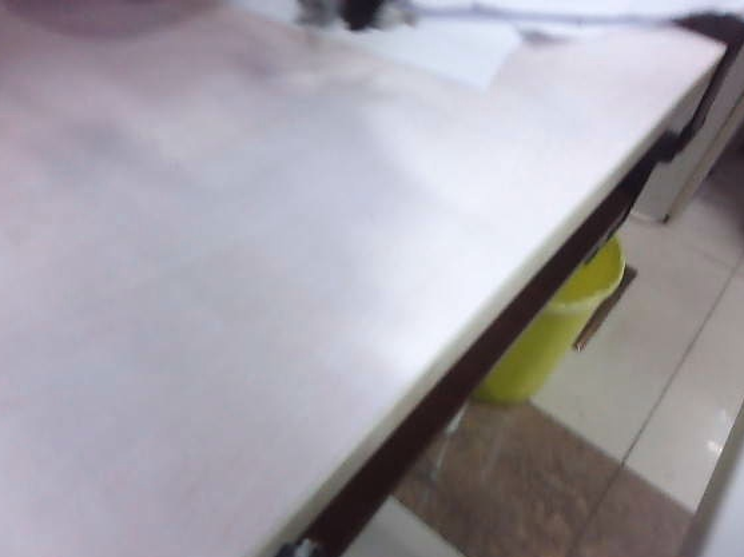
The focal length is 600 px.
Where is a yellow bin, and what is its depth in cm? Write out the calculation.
Location: (518, 374)
Edge pixels: (497, 402), (621, 250)
Size in pixels = sqrt((621 - 497)**2 + (402 - 250)**2) = 196 px
Real size ~ 30.3 cm
Distance = focal length * real size / size in pixels = 600 * 30.3 / 196 = 92.8 cm
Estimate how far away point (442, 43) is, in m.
0.324
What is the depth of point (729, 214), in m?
1.369
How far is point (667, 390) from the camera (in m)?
1.056
